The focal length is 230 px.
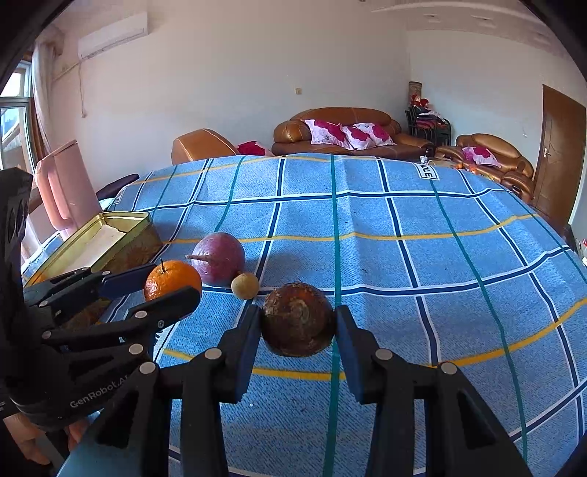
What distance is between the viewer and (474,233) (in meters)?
0.218

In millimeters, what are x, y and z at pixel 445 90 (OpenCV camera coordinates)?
(2543, -2760, 2416)

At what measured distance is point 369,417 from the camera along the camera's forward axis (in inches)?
4.18

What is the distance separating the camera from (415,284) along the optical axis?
19.0 centimetres

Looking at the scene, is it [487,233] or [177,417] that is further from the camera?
[487,233]

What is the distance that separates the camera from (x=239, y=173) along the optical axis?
34.1 cm

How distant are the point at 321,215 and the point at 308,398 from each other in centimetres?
21.7

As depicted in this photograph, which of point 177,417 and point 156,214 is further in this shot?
point 156,214

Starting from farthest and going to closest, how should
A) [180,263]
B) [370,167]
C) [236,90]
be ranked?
[236,90] > [370,167] > [180,263]

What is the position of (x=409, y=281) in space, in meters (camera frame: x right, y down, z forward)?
(0.108, 0.028, 0.194)

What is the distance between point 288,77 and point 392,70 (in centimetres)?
202.5

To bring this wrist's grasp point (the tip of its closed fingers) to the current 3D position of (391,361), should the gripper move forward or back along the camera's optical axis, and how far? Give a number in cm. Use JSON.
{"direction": "back", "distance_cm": 6.1}

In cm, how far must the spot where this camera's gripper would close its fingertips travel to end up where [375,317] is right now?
7.3

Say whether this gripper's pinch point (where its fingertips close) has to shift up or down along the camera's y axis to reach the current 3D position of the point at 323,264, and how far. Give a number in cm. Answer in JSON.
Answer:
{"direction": "up", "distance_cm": 2.5}

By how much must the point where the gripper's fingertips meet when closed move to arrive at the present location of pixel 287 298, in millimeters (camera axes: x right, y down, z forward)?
(-5, -13, -16)

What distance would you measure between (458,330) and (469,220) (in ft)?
0.562

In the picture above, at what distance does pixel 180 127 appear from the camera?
74.01 inches

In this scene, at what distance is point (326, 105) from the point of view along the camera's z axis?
253.6cm

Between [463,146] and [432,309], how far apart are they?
366.5 cm

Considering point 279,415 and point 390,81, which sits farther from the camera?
point 390,81

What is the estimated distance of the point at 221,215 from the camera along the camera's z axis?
309mm

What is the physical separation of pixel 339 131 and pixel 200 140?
1571mm

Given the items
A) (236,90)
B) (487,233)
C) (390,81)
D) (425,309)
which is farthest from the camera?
(390,81)

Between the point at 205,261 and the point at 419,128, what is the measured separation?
3.941 meters

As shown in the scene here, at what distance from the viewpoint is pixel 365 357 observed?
0.238 feet

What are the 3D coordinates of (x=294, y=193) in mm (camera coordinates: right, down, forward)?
(-2, -82, 309)

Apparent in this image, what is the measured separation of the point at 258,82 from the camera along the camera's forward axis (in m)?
2.004
